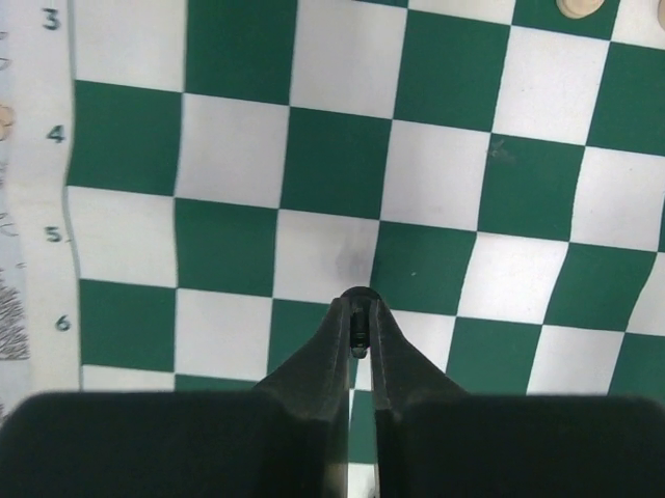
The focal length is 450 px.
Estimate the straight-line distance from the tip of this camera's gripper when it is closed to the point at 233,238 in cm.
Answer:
5.8

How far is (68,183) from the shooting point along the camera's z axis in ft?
0.55

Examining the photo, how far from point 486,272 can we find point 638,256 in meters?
0.06

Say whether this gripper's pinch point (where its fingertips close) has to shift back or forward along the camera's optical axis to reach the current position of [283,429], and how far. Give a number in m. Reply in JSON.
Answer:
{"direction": "back", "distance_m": 0.110}

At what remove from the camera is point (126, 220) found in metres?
0.17

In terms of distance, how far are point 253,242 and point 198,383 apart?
6.4 centimetres

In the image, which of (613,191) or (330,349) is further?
(613,191)

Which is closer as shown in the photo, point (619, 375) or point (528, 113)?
point (528, 113)

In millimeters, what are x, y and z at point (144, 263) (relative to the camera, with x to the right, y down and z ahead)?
(-70, 5, 175)

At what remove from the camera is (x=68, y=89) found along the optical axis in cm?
16.1

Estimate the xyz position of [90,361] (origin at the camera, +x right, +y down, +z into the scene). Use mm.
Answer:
(-97, 45, 186)

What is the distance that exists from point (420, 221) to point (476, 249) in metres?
0.03

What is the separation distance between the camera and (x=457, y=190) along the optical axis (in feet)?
0.54

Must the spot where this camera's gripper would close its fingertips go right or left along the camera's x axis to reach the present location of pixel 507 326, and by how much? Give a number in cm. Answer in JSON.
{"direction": "right", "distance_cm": 6.2}

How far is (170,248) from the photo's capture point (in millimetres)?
173

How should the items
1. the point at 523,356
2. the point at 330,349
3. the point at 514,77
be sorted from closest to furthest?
1. the point at 330,349
2. the point at 514,77
3. the point at 523,356

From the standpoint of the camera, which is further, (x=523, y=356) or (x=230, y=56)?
(x=523, y=356)

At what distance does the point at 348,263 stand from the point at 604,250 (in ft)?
0.34

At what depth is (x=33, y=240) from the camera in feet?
0.57

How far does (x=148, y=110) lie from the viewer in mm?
162

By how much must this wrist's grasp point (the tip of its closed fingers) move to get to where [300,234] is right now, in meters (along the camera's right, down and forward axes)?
(-0.022, -0.026, 0.022)

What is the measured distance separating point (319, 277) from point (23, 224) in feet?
0.36

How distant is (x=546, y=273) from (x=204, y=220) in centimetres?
13.4

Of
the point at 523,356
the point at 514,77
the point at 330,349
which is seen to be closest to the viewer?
the point at 330,349

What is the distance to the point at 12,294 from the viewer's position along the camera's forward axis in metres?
0.18

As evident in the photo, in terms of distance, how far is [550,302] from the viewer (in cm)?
17.5

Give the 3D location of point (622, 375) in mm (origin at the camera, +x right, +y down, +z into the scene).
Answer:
(127, 55, 183)
